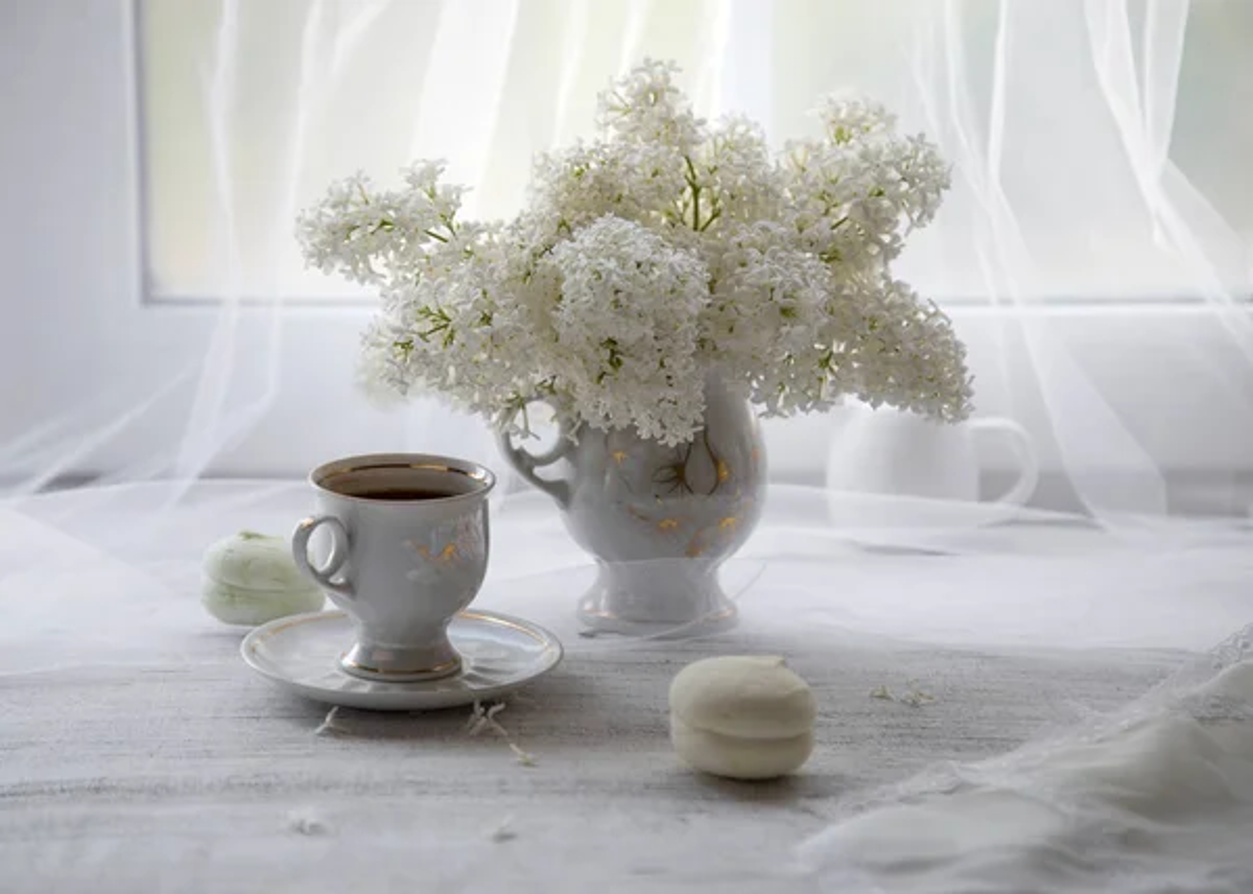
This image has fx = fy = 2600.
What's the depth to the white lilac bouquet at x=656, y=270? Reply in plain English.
1.061 meters or so.
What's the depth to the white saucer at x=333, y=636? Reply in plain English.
1.177 meters or so.
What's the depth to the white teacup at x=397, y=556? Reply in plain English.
1.103 meters or so.
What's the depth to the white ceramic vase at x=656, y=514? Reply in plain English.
1.196 meters or so.
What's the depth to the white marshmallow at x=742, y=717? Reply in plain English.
1.031 meters or so.
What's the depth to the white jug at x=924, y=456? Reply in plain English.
1.369 meters or so.
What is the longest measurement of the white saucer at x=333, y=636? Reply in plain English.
Around 0.139 meters long.
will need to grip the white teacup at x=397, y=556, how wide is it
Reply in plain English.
About 0.082 meters.
